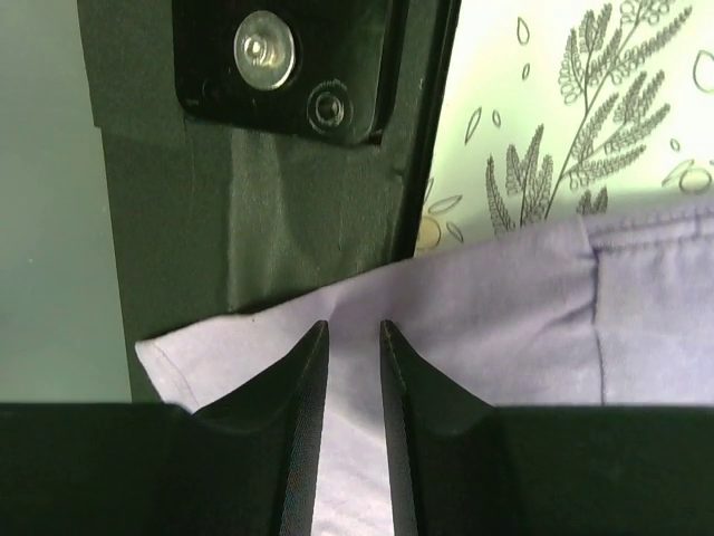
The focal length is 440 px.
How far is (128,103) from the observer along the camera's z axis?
0.155m

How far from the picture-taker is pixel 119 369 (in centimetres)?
21.1

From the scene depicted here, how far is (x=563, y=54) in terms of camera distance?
0.338 ft

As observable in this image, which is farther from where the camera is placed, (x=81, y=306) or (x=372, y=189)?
(x=81, y=306)

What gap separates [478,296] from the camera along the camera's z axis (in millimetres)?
130

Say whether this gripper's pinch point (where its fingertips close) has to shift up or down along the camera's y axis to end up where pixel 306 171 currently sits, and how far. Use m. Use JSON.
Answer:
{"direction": "up", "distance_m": 0.051}

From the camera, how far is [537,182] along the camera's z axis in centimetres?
11.5

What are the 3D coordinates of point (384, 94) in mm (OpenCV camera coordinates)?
(7, -48, 118)

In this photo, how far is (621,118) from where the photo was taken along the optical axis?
0.103 meters

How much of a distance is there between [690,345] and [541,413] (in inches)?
4.28

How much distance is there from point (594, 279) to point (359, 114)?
7.7cm

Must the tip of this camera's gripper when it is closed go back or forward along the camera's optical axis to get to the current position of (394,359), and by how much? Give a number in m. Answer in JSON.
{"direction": "back", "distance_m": 0.043}

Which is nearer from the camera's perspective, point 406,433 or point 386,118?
point 406,433

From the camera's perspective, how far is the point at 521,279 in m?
0.123

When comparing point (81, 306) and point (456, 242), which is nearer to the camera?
point (456, 242)

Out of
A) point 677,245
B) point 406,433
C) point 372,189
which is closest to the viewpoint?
point 406,433

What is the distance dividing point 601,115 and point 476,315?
0.062 meters

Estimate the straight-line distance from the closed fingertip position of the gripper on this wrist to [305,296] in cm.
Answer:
2.1

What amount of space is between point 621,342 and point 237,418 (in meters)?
0.104

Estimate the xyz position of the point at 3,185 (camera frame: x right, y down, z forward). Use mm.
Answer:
(-160, -39, 196)

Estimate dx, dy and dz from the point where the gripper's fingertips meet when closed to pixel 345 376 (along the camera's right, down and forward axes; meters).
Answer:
(-0.003, 0.018, 0.010)

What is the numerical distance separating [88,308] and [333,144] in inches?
5.88

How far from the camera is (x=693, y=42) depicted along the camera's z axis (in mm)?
94

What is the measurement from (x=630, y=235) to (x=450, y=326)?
2.16 inches

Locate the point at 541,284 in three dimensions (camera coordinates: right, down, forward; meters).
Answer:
(0.051, 0.003, 0.121)

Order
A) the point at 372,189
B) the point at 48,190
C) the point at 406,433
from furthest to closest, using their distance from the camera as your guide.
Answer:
the point at 48,190
the point at 372,189
the point at 406,433

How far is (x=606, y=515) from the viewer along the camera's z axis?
0.029 m
